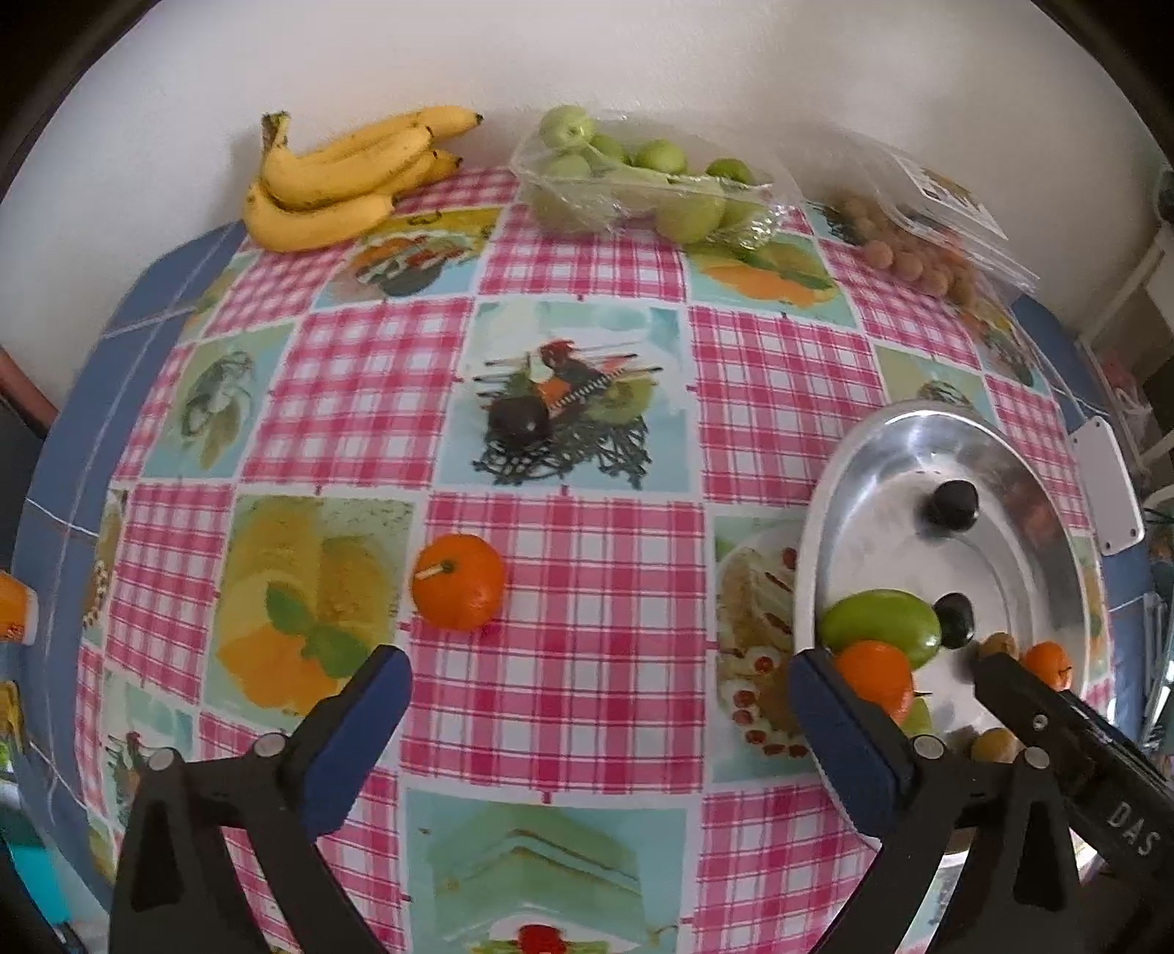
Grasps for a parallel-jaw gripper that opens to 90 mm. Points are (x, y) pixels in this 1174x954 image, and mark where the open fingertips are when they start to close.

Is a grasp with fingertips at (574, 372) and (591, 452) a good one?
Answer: No

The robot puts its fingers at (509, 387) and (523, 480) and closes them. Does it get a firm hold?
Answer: Yes

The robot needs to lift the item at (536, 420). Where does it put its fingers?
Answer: [[517, 393], [527, 470]]

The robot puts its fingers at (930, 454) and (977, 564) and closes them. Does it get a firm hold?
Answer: No

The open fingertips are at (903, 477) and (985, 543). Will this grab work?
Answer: Yes

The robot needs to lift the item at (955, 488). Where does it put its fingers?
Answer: [[927, 470], [966, 554]]

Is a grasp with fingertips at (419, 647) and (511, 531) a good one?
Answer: Yes

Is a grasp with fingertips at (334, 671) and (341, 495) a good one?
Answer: No

